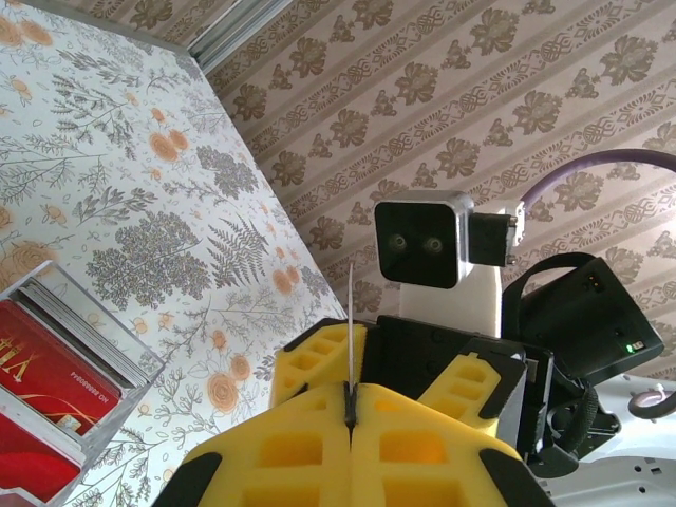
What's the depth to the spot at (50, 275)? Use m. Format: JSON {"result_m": 0.242}
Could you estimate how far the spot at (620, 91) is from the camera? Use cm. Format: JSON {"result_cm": 60.2}
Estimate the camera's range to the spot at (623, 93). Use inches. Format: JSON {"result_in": 23.7}
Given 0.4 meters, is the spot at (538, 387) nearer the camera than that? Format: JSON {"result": true}
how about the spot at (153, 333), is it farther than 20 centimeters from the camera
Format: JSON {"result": true}
